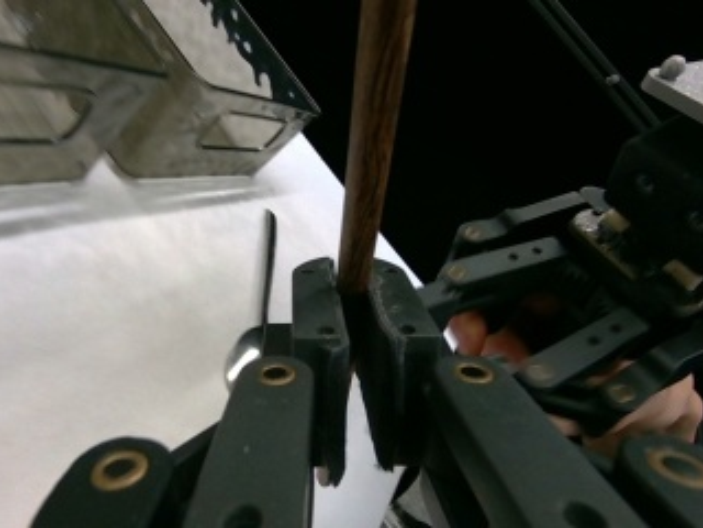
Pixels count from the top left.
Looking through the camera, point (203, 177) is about 327 millimeters away.
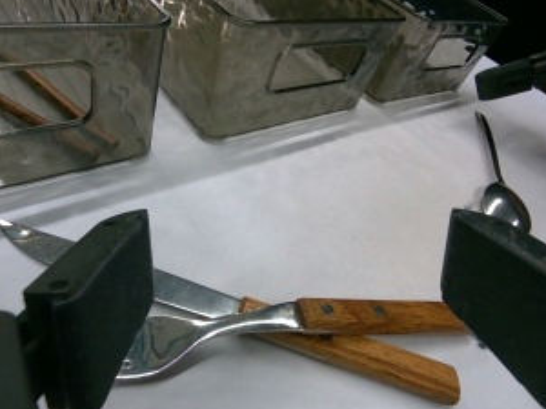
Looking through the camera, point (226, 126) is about 236 millimeters away.
